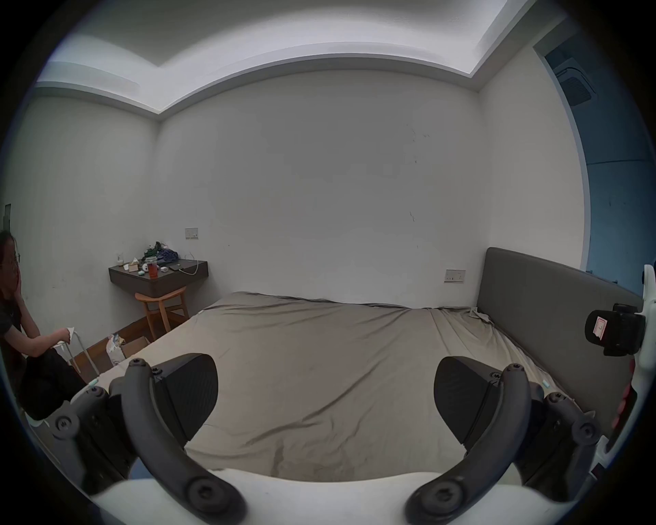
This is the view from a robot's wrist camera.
Tell me the distance between the camera and pixel (332, 144). I need it in feet. No need to be exact. Spell it out.
Answer: four feet
Pixel (406, 254) nearer to the lens than pixel (182, 244)?
Answer: yes
What's the depth to pixel (400, 325) in feet? No need to be exact. Spell it out.
Answer: four feet
If I'm looking through this camera, how far away is pixel (497, 250) in feet? No need to be exact. Spell it out.
Answer: three feet
Work out how far pixel (253, 293) is from the camera's viewpoint. I need it in feet. No need to be exact. Spell it out.
Answer: five feet
